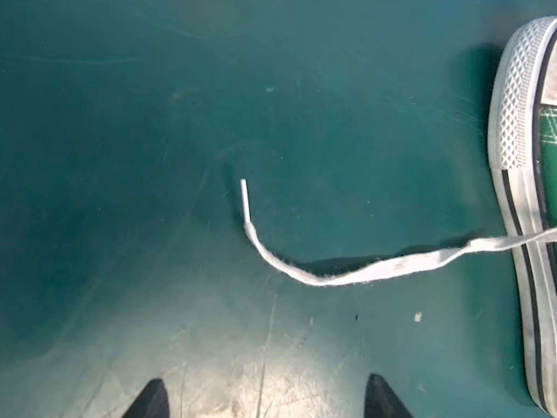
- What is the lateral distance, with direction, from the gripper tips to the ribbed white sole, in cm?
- My estimate is 15.9 cm right.
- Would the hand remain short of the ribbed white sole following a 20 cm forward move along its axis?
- no
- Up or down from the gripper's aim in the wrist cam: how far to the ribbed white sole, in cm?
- 0.7 cm up in the wrist view.
